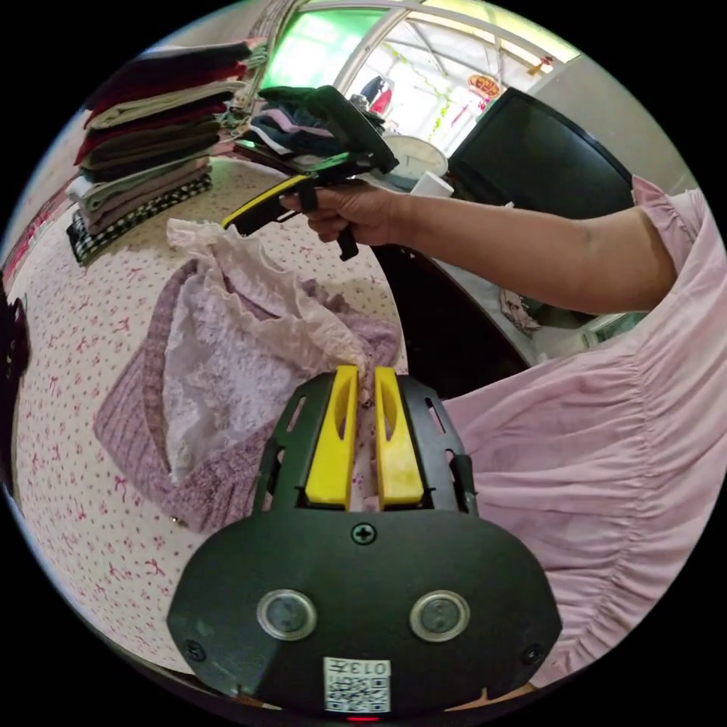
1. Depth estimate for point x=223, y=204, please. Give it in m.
0.246 m.
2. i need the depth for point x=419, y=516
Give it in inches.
1.9 in.
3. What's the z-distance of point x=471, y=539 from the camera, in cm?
4.2 cm.
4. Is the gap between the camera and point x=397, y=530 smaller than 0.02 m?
No.
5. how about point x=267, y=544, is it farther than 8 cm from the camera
No.
